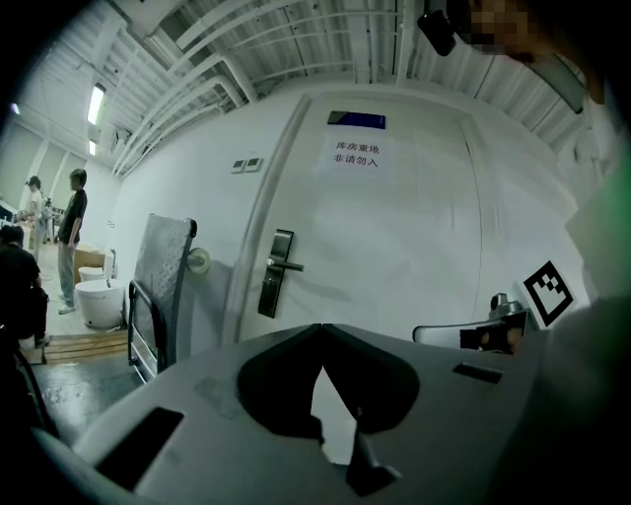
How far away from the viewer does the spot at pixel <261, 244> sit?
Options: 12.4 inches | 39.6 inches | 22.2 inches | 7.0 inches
22.2 inches
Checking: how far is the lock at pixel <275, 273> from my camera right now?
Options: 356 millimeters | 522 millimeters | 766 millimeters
522 millimeters
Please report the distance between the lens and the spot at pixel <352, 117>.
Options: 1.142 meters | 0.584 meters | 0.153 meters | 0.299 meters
0.584 meters
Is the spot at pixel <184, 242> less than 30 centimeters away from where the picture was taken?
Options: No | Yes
No
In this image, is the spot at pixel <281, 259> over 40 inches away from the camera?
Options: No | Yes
No
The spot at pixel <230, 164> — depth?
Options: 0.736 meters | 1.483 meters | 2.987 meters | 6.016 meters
0.736 meters
